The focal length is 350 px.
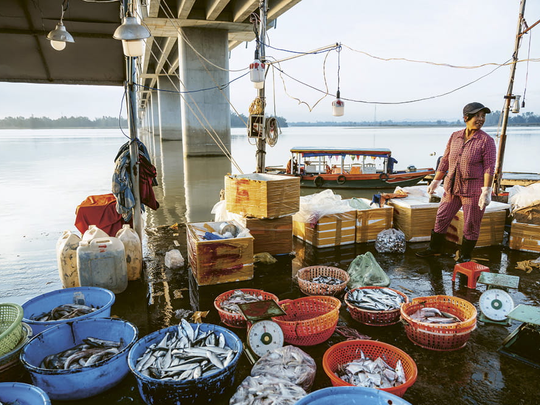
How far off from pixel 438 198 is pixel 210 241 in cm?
444

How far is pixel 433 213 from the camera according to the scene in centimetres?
617

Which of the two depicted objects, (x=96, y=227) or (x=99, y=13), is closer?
(x=96, y=227)

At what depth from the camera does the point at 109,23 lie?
20.9ft

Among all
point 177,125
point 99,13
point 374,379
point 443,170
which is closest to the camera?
point 374,379

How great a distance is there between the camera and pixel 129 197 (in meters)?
4.96

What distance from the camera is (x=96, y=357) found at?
8.72ft

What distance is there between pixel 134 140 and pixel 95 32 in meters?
3.03

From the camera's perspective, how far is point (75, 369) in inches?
95.2

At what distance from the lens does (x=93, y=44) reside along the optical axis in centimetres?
669

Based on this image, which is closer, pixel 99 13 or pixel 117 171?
pixel 117 171

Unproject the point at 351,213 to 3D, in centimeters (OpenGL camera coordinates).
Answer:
(143, -20, -608)

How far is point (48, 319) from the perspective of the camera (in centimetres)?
327

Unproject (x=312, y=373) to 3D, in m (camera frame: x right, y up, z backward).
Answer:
(0.30, -1.23, -2.50)

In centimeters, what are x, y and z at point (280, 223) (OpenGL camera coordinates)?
(16, -33, -550)

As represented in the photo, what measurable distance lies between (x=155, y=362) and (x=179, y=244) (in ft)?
12.5

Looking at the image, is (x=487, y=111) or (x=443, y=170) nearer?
(x=487, y=111)

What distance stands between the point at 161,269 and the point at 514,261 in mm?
5269

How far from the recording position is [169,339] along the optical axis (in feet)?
9.25

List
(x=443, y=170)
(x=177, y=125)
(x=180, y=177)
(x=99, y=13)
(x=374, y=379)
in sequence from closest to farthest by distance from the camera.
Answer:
(x=374, y=379)
(x=443, y=170)
(x=99, y=13)
(x=180, y=177)
(x=177, y=125)

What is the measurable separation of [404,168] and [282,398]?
27.3 meters

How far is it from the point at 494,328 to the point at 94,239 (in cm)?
453

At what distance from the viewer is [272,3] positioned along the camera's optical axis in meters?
16.6
